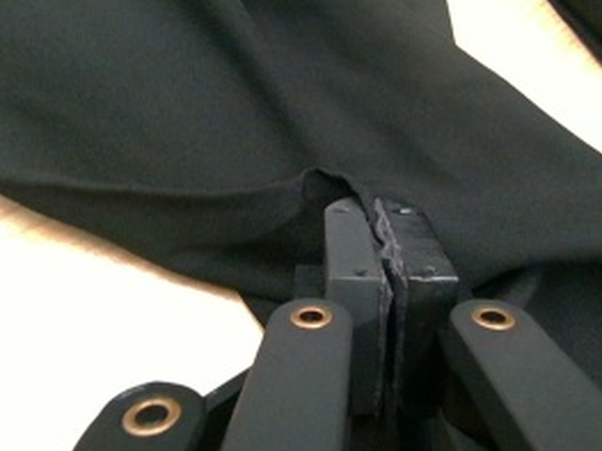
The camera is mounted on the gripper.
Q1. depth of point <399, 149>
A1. 16.6 cm.

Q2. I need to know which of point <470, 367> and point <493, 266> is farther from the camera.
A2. Point <493, 266>.

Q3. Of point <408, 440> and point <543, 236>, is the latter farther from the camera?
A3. Yes.

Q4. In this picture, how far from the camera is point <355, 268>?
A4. 8.6 cm.

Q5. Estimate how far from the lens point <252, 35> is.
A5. 17.0 cm.

